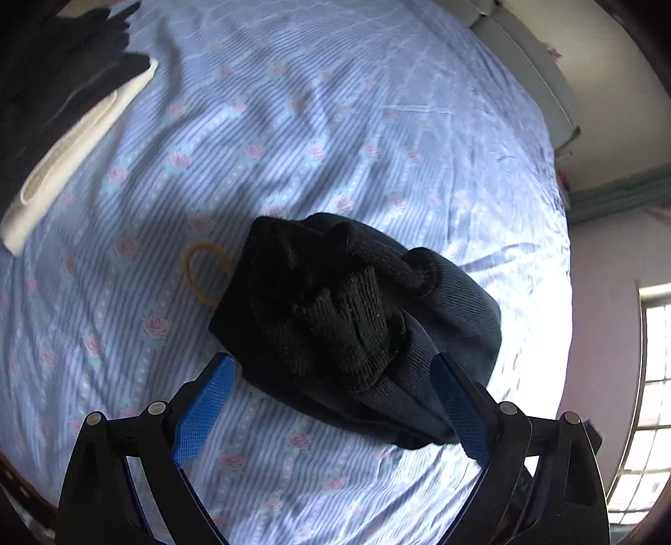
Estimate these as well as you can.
Query: Calculate the distance from the bed sheet located at (378, 126) to pixel (379, 180). I need it in cm. Answer in JSON.
Result: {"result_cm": 8.5}
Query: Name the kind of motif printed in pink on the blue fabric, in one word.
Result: Flowers
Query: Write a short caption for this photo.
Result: Gripper over a crumpled black garment
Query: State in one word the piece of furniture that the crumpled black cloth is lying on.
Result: Bed
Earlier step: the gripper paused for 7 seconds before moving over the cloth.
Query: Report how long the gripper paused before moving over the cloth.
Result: 7 seconds
Query: Which of the two, pixel (217, 162) or the bed sheet located at (378, 126), is further from the camera? Answer in JSON.
Result: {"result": "bed sheet located at (378, 126)"}
